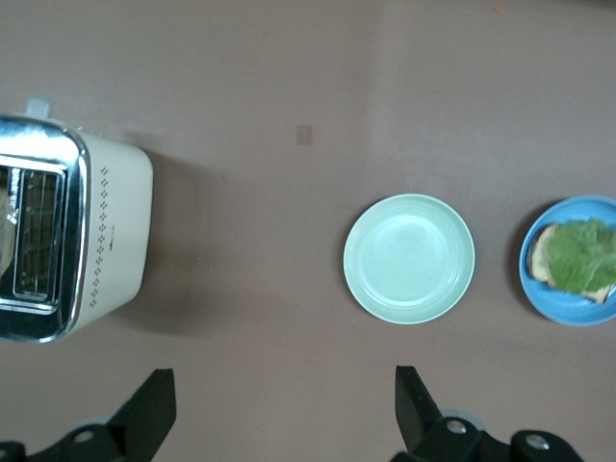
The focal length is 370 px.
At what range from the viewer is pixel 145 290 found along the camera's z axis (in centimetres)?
58.8

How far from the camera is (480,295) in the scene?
1.930 ft

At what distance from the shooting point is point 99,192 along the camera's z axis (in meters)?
0.42

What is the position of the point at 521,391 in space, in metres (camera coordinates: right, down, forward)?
(0.343, 0.255, 0.603)

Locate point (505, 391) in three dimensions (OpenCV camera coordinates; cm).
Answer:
(31.7, 25.5, 60.3)

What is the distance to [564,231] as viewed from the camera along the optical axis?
1.810 feet

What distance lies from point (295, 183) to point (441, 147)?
9.05 inches

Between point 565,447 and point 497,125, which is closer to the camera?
point 565,447

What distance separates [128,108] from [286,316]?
401 millimetres

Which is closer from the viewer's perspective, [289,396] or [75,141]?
[75,141]

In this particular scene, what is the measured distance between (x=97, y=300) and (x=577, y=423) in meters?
0.75

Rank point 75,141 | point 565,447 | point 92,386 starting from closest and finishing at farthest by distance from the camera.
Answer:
point 565,447 < point 75,141 < point 92,386

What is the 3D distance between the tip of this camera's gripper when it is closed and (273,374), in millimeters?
470

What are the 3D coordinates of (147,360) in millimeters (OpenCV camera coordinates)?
(-264, 203, 599)

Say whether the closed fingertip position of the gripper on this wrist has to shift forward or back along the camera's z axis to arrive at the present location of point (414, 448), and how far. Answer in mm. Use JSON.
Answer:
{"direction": "back", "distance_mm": 63}

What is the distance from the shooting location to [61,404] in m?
0.61

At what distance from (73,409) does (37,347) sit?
11.7 centimetres

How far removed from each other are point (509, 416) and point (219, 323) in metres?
0.50

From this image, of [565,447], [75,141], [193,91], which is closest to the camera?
[565,447]

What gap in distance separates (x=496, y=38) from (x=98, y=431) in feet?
2.17

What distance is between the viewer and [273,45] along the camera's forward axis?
0.55 meters

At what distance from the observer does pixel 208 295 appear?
1.935 ft

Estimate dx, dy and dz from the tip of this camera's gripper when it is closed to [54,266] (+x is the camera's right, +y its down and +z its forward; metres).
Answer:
(-0.270, -0.028, 0.239)

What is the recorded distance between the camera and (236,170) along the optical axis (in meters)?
0.57

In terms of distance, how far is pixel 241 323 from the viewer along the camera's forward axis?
1.948 ft

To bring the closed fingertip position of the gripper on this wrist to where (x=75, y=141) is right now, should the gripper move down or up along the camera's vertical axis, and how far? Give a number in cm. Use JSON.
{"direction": "up", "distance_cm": 16.2}

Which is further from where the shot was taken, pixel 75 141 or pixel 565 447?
pixel 75 141
